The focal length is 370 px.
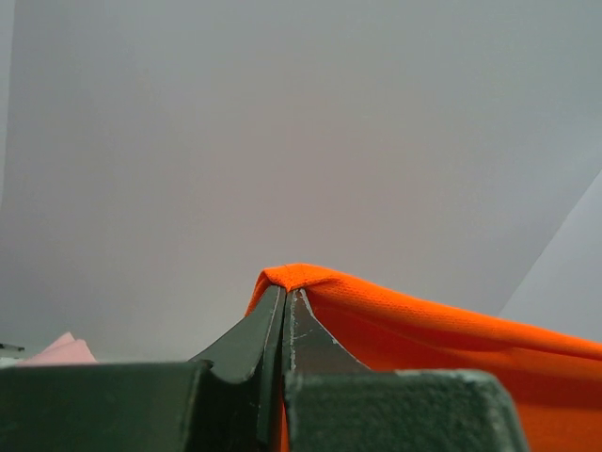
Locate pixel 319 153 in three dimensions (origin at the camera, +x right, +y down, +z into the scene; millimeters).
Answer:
(23, -145, 704)

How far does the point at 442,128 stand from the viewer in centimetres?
73.2

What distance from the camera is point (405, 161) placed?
0.750 meters

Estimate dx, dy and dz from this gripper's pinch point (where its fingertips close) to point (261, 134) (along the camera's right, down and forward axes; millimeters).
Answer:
(-74, -196, 516)

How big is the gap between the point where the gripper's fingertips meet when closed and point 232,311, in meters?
0.725

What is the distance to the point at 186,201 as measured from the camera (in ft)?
2.280

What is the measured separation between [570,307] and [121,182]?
3.372 ft

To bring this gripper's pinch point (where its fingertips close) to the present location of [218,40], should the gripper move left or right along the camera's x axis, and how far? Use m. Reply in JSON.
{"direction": "left", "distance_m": 0.133}

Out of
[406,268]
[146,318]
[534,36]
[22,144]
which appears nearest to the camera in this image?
[22,144]

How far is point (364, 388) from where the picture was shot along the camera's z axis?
3.2cm

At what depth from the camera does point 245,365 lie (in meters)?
0.070

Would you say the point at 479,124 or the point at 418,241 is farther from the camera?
the point at 418,241

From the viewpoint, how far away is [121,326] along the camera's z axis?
31.26 inches

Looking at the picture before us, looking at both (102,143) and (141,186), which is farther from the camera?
(141,186)

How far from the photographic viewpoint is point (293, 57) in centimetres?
61.7

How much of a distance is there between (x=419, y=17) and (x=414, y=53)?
2.21 inches

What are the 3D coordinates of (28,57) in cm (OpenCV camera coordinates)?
(-41.6, -25.6, 54.3)

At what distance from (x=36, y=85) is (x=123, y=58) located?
0.139 metres

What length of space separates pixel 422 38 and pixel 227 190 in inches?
17.64

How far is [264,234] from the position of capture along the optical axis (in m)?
0.762

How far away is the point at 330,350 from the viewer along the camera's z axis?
8.1 centimetres

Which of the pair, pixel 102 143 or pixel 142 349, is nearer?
pixel 102 143

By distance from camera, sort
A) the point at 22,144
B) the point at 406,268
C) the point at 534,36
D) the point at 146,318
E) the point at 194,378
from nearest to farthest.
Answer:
1. the point at 194,378
2. the point at 22,144
3. the point at 534,36
4. the point at 146,318
5. the point at 406,268

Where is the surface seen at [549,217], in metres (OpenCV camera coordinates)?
(0.605, -0.027, 0.905)

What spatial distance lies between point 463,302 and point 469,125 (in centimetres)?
48.3

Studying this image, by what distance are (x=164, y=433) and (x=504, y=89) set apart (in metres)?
0.851

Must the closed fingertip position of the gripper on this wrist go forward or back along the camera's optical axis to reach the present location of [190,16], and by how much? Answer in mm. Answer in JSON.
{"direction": "forward", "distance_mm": 411}
